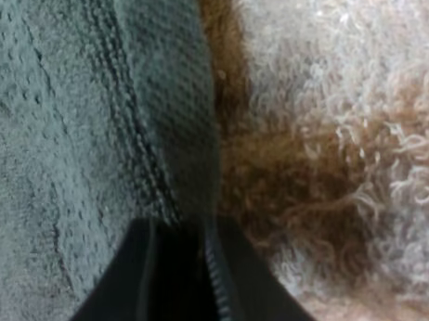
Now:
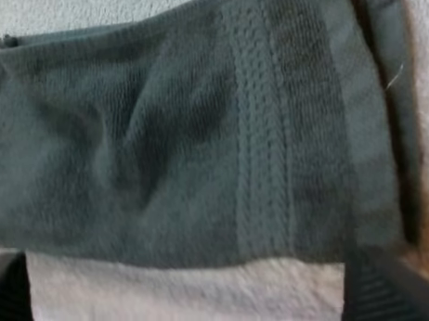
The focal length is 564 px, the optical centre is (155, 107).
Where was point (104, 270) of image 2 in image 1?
out of view
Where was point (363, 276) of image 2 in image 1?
on the gripper
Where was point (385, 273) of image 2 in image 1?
on the gripper
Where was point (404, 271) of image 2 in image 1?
on the gripper
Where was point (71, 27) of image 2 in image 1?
out of view
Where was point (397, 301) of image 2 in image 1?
on the gripper
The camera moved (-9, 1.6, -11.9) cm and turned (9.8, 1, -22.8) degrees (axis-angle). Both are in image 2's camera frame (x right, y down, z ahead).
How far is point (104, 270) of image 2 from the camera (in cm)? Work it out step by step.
In image 1: out of view, so can't triangulate
Depth by eye ≈ 33.0 cm
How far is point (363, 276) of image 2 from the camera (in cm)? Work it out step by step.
In image 1: it moves with the camera, so can't triangulate
Depth by eye ≈ 9.7 cm
